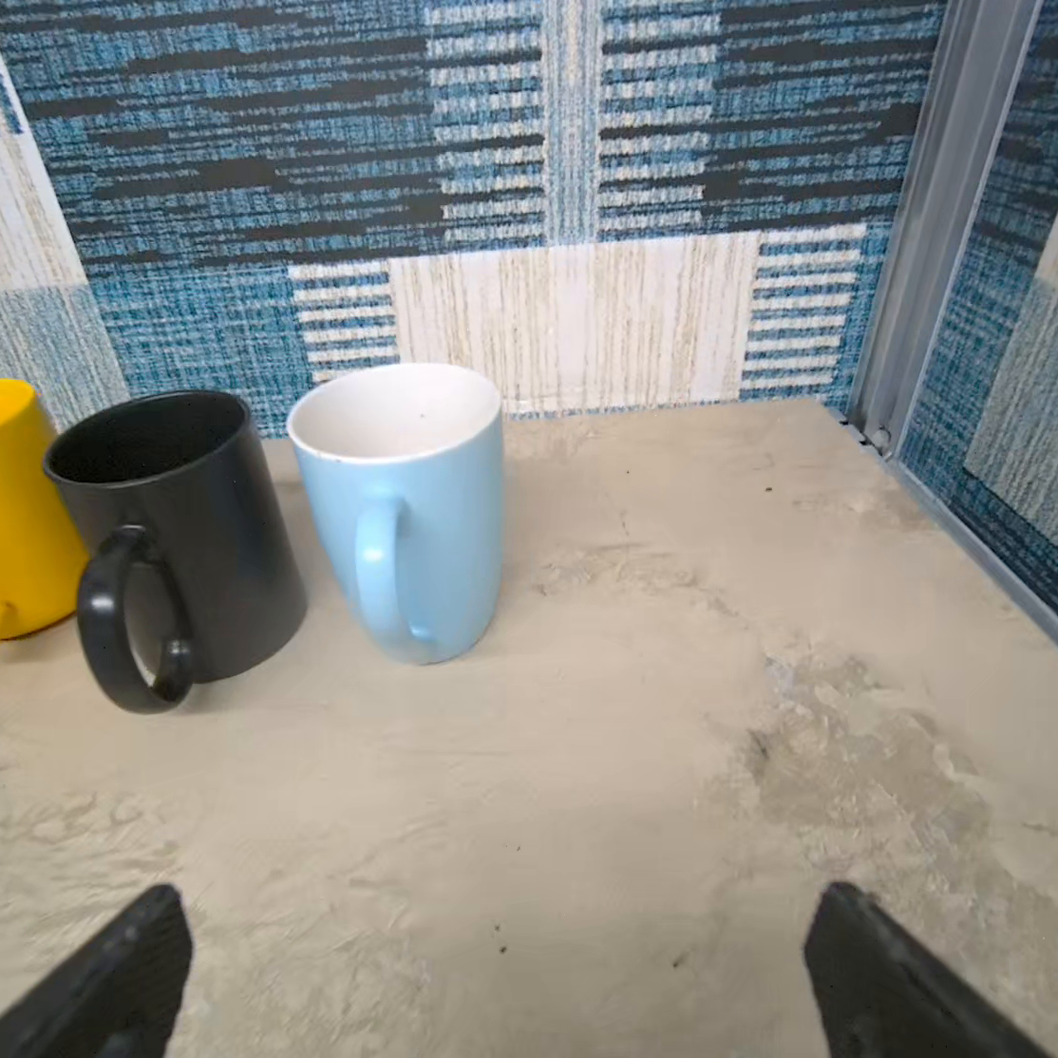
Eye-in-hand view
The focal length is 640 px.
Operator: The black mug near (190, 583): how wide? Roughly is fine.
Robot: Approximately 8 cm.
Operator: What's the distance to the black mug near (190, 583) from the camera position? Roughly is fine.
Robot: Approximately 26 cm.
